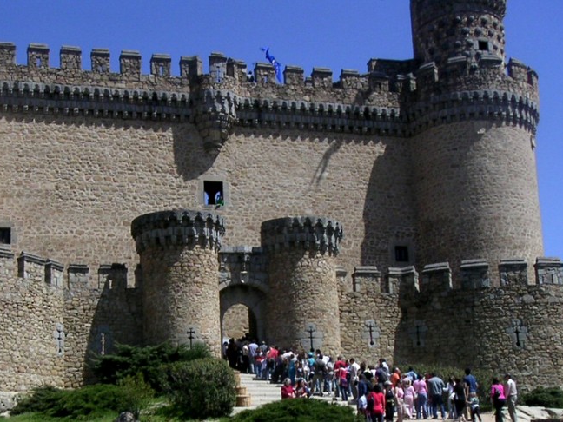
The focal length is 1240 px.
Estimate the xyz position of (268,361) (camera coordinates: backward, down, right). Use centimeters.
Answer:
(-3178, 387, -35)

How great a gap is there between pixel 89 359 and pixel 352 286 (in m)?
7.93

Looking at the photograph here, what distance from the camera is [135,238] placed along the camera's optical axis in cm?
3400

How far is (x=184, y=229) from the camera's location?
3288cm

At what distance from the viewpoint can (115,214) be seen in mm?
38206

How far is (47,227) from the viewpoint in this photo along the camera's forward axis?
122ft

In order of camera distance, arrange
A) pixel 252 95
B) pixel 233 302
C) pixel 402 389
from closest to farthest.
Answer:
pixel 402 389 < pixel 233 302 < pixel 252 95

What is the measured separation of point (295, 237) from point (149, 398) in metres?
7.28

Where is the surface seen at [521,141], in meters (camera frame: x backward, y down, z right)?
(-41.26, -2.28, 7.92)

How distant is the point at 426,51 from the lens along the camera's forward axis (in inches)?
1705

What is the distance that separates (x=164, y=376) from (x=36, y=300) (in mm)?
4383

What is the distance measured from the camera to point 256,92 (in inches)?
1608

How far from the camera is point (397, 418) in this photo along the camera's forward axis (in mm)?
27416

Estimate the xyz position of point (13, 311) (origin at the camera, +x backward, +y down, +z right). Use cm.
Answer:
(-3090, 253, -675)

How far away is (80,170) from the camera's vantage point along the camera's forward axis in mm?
38248

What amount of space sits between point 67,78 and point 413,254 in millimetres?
12718

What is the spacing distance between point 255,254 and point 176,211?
9.25 feet

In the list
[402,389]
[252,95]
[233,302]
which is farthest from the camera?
[252,95]

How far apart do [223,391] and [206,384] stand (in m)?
0.42

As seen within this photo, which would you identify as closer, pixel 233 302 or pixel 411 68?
pixel 233 302

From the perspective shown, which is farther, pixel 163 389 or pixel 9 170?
pixel 9 170

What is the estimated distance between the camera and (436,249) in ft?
133

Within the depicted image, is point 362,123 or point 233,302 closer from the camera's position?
point 233,302
